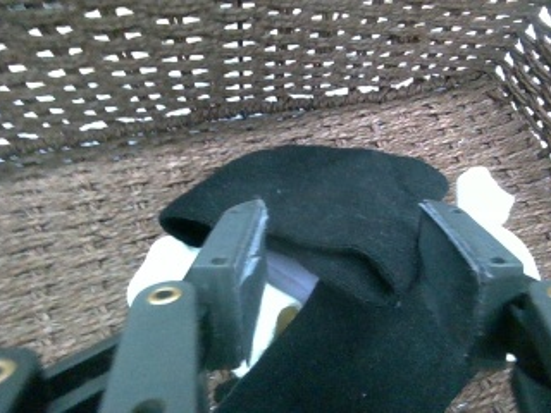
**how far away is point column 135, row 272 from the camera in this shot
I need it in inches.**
7.9in

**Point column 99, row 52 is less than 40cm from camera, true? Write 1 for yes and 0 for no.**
1

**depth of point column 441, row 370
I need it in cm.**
12.1cm

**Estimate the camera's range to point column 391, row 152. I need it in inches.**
9.4in

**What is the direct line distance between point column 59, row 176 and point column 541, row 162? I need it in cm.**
30.5cm

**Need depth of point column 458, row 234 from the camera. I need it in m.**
0.081m

